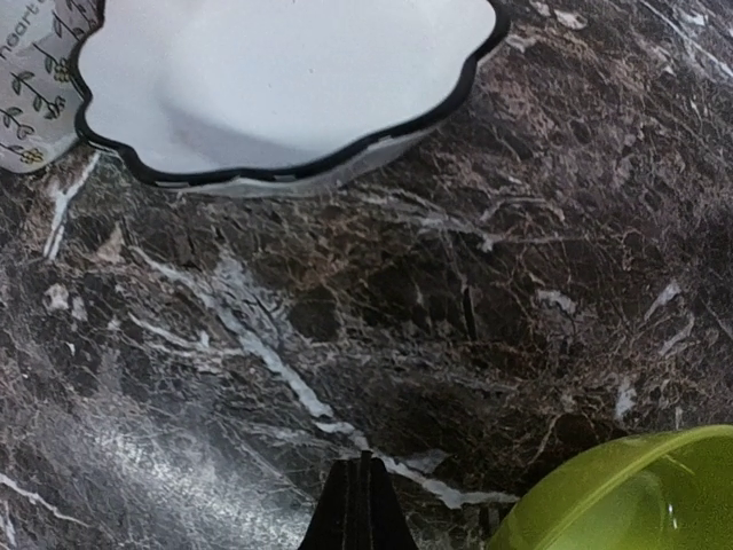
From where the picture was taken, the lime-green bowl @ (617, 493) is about 10.7 centimetres away.
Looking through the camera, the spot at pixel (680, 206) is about 12.2 centimetres away.
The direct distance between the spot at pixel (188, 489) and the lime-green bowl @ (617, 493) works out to 15.6 centimetres.
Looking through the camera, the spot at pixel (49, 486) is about 11.9 centimetres away.
